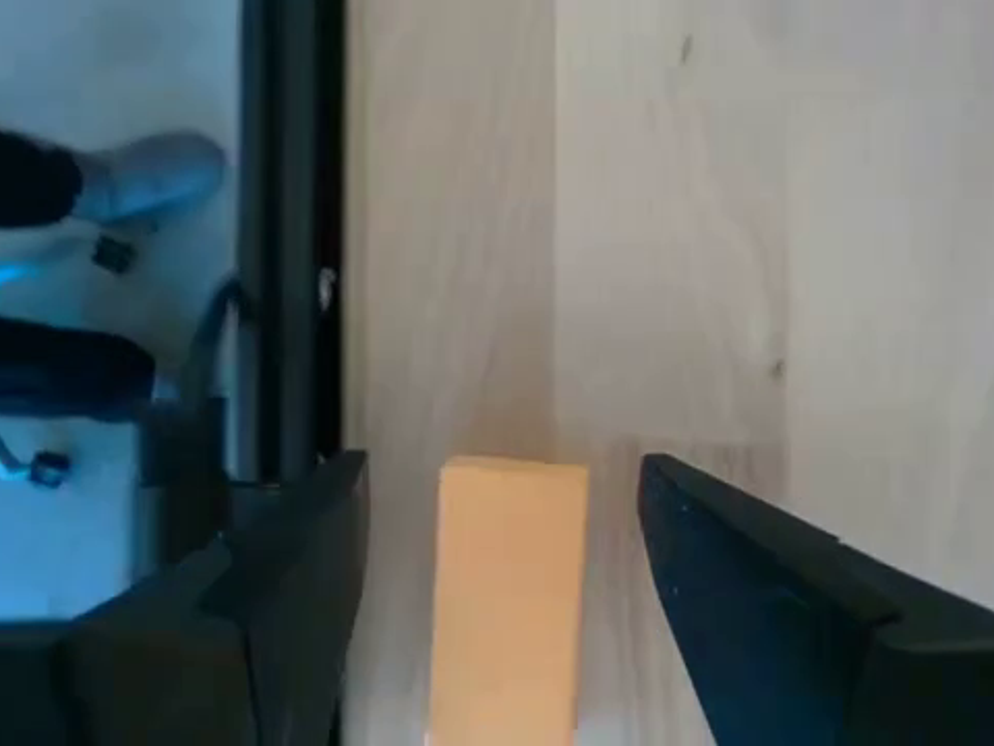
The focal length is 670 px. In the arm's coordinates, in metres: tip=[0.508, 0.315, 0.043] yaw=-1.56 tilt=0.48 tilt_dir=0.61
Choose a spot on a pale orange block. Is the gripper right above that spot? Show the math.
Pale orange block: at (512, 506)
Going straight down, the gripper lands at: (535, 470)
Error right in the image ≈ -0.005 m
Error up in the image ≈ -0.008 m
Image right, in the arm's axes = (cos(yaw), sin(yaw)) = (cos(-1.56), sin(-1.56)) = (0.011, -1.000)
Image up, in the arm's axes = (-sin(yaw), cos(yaw)) = (1.000, 0.011)
Move = error right · image right + error up · image up = -0.005 · (0.011, -1.000) + (-0.008) · (1.000, 0.011) = (-0.008, 0.005) m
Goal = tip + move = (0.508, 0.315) + (-0.008, 0.005) = (0.500, 0.320) m
Distance to move = √((-0.008)² + 0.005²) = 0.009 m
Lined up (within 0.02 m)? 0.009 < 0.02, so yes
